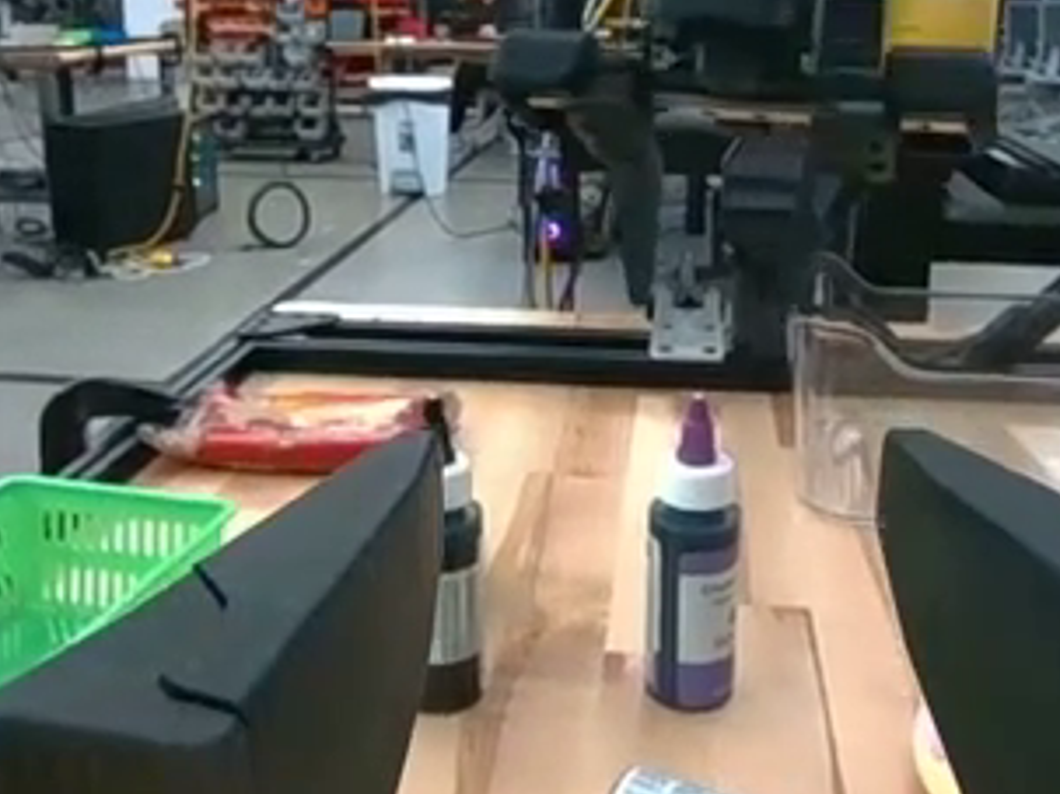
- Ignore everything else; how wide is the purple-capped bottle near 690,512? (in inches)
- Approximately 1.3 in.
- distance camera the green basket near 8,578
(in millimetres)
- It's about 468 mm away.
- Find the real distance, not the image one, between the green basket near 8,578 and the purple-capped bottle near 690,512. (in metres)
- 0.285 m or so.
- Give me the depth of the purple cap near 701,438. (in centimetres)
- Estimated at 41.8 cm.
